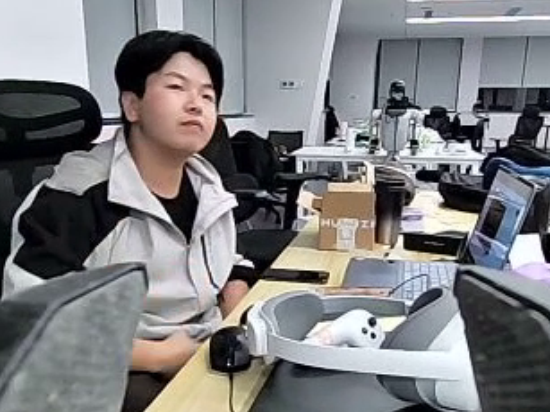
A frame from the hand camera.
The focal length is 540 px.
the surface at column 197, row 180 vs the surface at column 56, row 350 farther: The surface at column 197, row 180
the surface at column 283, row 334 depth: 25.9in
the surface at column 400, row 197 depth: 55.5in
